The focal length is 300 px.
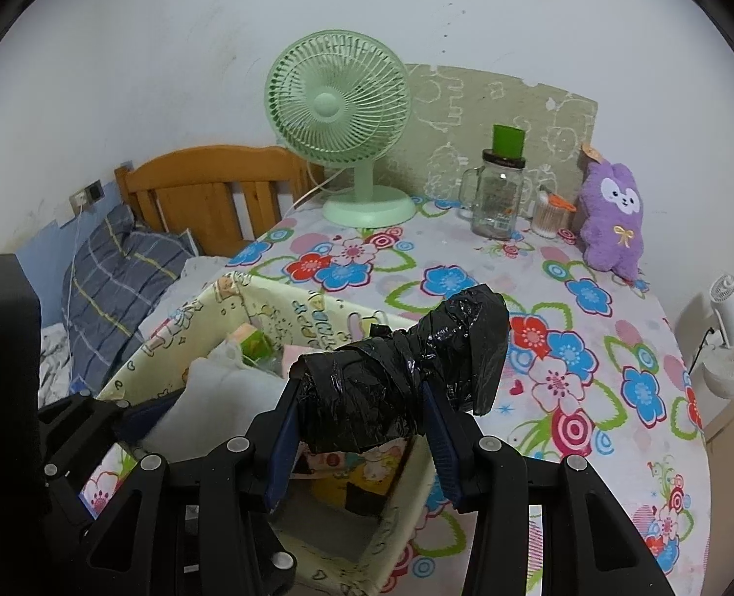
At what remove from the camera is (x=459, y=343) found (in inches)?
4.45

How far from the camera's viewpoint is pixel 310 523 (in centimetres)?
16.0

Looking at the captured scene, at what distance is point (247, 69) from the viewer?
0.522 metres

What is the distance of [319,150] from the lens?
40.1 cm

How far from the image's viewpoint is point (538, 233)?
1.599 feet

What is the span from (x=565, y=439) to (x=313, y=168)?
2.170ft

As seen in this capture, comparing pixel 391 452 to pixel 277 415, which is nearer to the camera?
pixel 277 415

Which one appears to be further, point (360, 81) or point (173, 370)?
point (360, 81)

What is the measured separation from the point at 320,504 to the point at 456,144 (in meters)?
0.601

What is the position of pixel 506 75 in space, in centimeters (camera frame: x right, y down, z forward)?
(25.4, -40.7, 39.4)

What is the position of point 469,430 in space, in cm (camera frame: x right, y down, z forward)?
(3.1, 4.0, 8.2)

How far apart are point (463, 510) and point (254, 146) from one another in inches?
31.46

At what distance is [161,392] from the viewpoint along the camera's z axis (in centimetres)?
17.5

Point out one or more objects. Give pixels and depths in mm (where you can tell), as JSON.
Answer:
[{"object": "cotton-swab pot", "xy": [549, 217], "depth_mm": 457}, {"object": "floral tablecloth", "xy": [586, 367], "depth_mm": 258}, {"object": "green desk fan", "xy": [341, 122], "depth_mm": 354}, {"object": "glass mug jar", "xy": [500, 200]}, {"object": "purple plush rabbit", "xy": [613, 220], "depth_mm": 366}]

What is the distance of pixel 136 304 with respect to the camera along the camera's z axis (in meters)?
0.659

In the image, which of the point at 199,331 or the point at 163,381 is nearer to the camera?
the point at 163,381

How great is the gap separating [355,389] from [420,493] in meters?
0.055

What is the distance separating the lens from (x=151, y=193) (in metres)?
0.867
